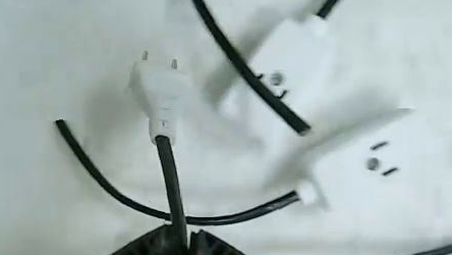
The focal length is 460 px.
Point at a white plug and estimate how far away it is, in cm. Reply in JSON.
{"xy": [379, 162], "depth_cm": 19.4}
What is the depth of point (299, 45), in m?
0.19
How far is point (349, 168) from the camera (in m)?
0.20
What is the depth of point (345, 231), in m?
0.21
